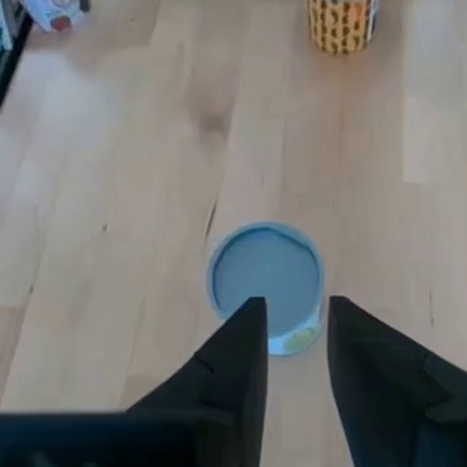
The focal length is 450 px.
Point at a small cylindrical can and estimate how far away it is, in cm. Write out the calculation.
Position in the image: (344, 19)
Edge pixels: (309, 27), (375, 27)
Size in the image = 375 - 309 = 66 px
Physical size ≈ 5.6 cm
Depth = focal length × physical size / size in the image = 450 × 5.6 / 66 = 38.2 cm
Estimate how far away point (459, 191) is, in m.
0.327
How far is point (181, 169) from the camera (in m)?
0.373
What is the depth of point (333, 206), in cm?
33.9
